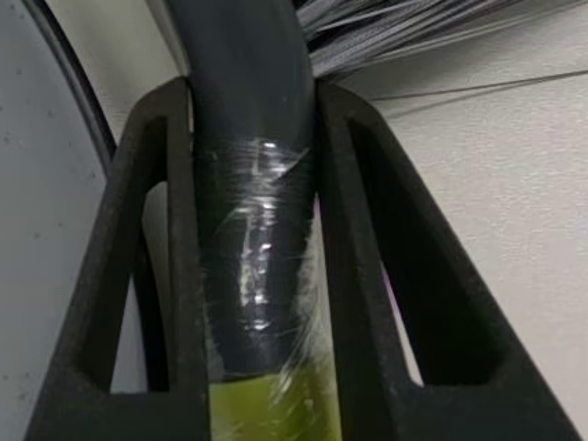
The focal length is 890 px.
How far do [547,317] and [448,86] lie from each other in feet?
0.128

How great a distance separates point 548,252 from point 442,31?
3.8cm

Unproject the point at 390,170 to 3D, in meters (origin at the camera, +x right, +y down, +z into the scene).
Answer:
(0.012, -0.006, 0.112)

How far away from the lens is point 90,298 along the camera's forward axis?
0.306 ft

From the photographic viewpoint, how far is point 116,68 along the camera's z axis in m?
0.144

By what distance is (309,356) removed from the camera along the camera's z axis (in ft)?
0.384

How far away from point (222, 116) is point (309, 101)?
12mm

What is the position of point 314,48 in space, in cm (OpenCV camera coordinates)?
(0.3, -2.6, 13.6)

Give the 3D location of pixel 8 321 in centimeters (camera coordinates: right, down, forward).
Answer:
(-4.5, 1.6, 13.7)

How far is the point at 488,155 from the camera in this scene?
144mm

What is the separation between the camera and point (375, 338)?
0.298 ft

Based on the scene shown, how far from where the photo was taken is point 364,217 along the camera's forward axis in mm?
105

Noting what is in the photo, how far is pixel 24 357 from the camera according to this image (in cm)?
13.8

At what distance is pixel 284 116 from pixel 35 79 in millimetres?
43

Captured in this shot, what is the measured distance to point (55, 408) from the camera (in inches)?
3.23

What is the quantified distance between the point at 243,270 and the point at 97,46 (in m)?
0.052

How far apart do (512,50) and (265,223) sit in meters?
0.054

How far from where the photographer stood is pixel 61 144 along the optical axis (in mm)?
137
